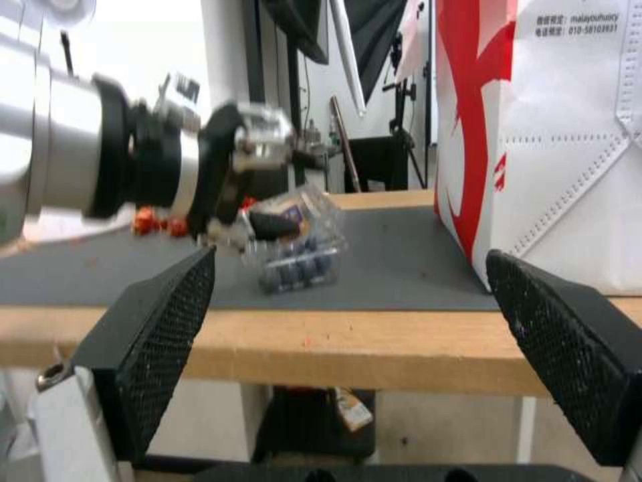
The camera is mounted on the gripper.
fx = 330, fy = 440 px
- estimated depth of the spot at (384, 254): 40.0 cm
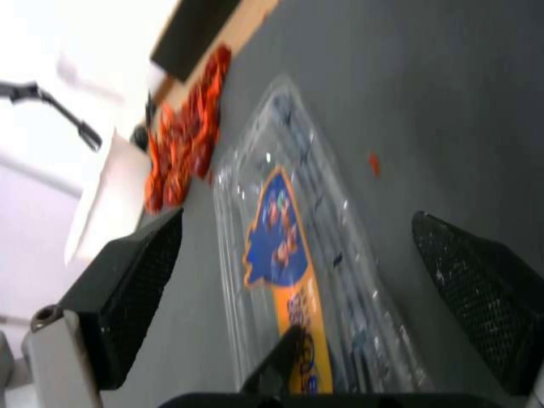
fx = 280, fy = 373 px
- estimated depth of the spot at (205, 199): 34.9 cm
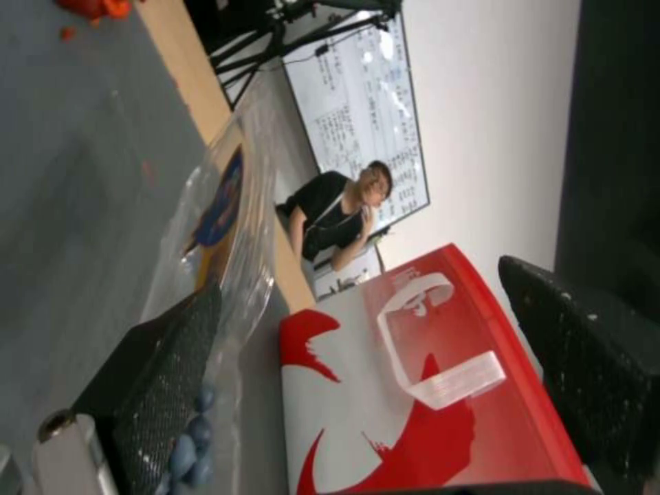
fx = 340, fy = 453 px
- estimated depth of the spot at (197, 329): 10.0 cm
